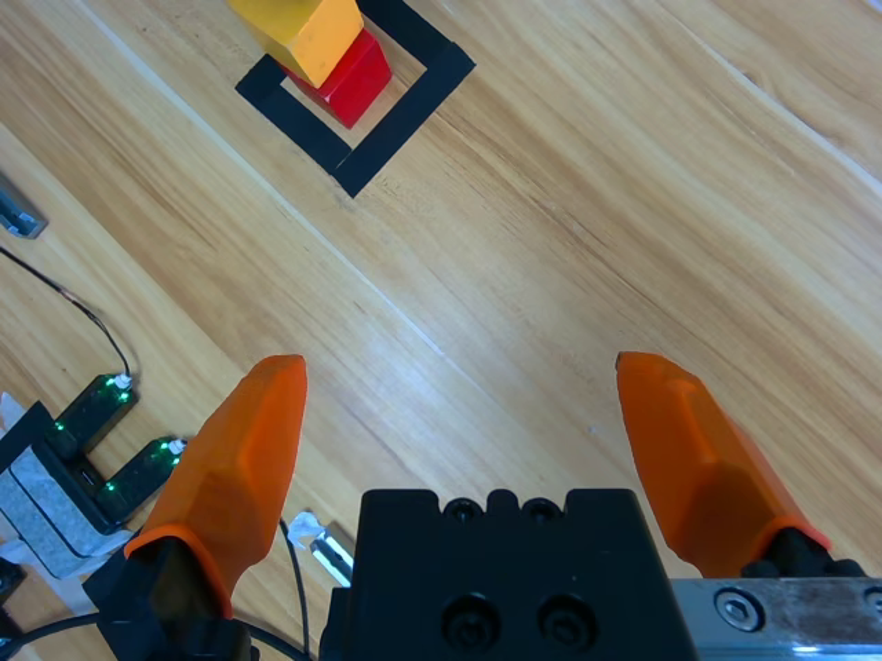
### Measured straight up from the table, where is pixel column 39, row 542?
0.8 inches.

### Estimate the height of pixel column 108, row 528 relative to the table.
0.7 inches.

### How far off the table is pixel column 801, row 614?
8.8 inches.

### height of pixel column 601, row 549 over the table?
8.9 inches.

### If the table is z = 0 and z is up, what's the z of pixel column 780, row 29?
0.0 inches.

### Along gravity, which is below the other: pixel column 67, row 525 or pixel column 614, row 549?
Pixel column 67, row 525.

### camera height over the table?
11.9 inches.

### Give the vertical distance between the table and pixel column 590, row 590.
9.1 inches.

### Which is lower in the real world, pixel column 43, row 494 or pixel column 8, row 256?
Pixel column 8, row 256.

